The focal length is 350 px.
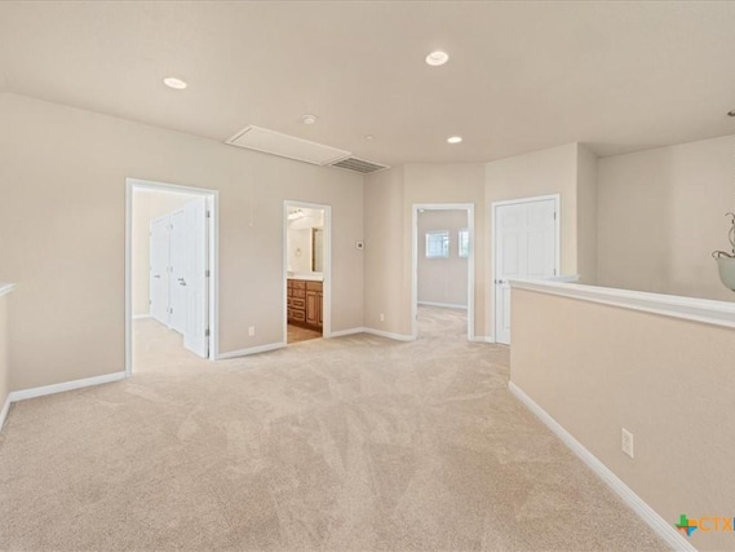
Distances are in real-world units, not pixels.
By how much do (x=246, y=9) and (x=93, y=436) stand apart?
9.54 feet

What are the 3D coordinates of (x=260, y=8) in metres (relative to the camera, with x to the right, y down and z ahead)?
(-0.61, -1.53, 2.02)

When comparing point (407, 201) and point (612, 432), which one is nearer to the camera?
point (612, 432)

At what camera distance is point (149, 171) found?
371 centimetres

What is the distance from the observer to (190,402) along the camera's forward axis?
2999 mm

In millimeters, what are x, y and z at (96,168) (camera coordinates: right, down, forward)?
(-2604, -1030, 3406)

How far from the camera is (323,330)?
219 inches

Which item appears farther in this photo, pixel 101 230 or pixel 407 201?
pixel 407 201

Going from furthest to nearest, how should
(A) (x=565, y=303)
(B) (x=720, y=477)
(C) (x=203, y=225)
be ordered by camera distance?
(C) (x=203, y=225), (A) (x=565, y=303), (B) (x=720, y=477)

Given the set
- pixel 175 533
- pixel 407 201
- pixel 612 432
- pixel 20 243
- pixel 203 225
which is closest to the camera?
pixel 175 533

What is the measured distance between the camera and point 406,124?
3.70 metres

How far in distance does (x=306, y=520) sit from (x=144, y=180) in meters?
3.59

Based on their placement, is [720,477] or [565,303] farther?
[565,303]

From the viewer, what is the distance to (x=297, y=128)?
3.79m

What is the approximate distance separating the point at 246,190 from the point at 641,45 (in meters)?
4.02

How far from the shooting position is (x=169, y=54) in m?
2.47

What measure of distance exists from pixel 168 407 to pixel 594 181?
562 centimetres

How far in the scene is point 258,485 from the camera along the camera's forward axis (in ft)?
6.18

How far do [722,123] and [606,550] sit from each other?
444 centimetres

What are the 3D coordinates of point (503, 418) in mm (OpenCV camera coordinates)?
(1037, 1085, 2659)

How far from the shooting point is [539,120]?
360cm

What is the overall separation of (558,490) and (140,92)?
413 centimetres

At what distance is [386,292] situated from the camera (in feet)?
18.2
